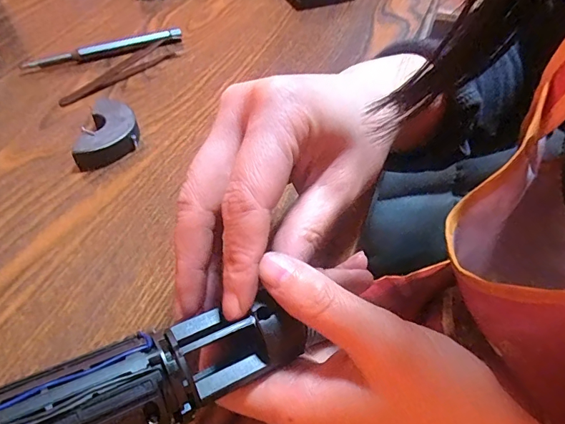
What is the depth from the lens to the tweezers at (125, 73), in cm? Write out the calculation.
Edges: (61, 98), (181, 41)
Real size across the line of sight: about 11.2 cm
Apparent size = sqrt((181 - 61)^2 + (98 - 41)^2) = 133 px
Focal length: about 430 px
Depth = focal length * real size / apparent size = 430 * 11.2 / 133 = 36.2 cm
